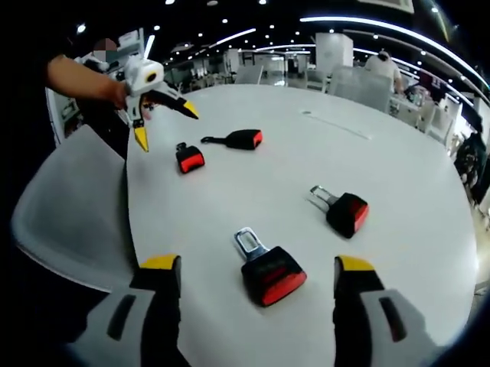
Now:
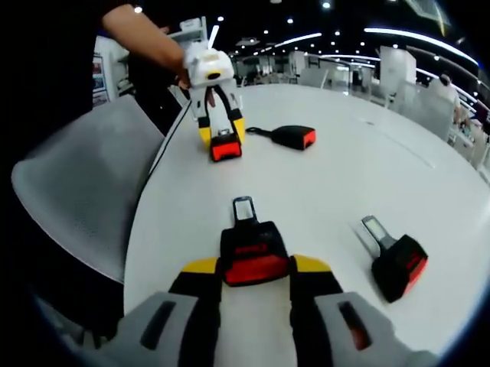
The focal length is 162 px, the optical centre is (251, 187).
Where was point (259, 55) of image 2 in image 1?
[194, 58]
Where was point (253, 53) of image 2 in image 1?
[187, 57]
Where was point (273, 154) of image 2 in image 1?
[229, 157]
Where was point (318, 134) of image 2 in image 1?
[264, 132]
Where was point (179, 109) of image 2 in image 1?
[128, 130]
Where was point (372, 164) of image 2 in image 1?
[312, 148]
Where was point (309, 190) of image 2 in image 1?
[266, 179]
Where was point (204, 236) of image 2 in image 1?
[200, 231]
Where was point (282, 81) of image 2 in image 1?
[218, 81]
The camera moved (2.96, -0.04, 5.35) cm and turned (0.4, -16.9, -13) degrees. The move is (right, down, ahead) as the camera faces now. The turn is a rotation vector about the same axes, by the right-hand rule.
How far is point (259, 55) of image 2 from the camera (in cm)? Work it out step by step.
Match in image 1: (194, 58)
Lens distortion: too large to triangulate
Depth by eye ≈ 481.6 cm
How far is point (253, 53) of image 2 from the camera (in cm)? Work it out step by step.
Match in image 1: (187, 57)
Lens distortion: too large to triangulate
Depth by eye ≈ 477.3 cm
